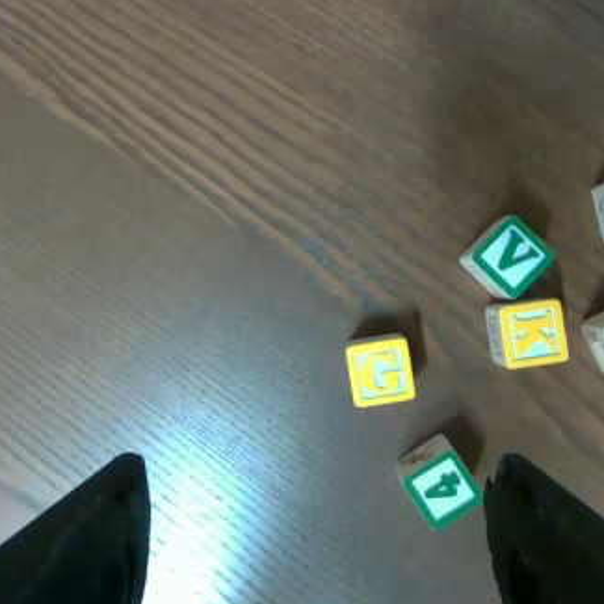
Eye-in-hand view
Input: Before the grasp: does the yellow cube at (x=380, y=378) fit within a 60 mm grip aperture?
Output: yes
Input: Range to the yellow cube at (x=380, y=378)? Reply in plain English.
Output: Roughly 293 mm from the viewpoint.
